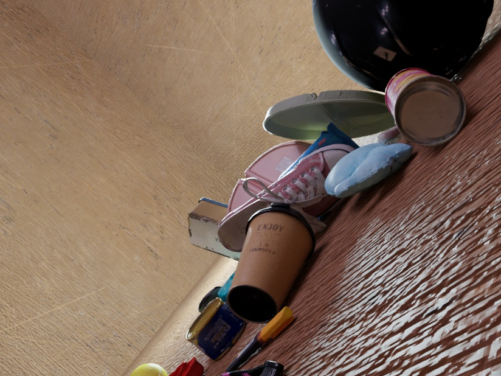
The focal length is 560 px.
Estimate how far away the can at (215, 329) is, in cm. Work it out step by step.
Edges: (231, 311), (199, 350)
Actual size parallel to the image plane ≈ 7.2 cm
Size in the image = √((231 - 199)² + (350 - 311)²) = 50 px
Depth = focal length × actual size / size in the image = 560 × 7.2 / 50 = 80.6 cm
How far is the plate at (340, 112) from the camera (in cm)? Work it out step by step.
Edges: (262, 123), (392, 115)
Actual size parallel to the image plane ≈ 21.3 cm
Size in the image = √((392 - 262)² + (123 - 115)²) = 130 px
Depth = focal length × actual size / size in the image = 560 × 21.3 / 130 = 91.8 cm
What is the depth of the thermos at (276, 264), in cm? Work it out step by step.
Edges: (295, 209), (237, 315)
Actual size parallel to the image plane ≈ 14.7 cm
Size in the image = √((295 - 237)² + (315 - 209)²) = 121 px
Depth = focal length × actual size / size in the image = 560 × 14.7 / 121 = 68.0 cm
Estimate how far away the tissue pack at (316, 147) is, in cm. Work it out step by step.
Edges: (333, 122), (279, 178)
Actual size parallel to the image plane ≈ 12.0 cm
Size in the image = √((333 - 279)² + (178 - 122)²) = 78 px
Depth = focal length × actual size / size in the image = 560 × 12.0 / 78 = 86.2 cm
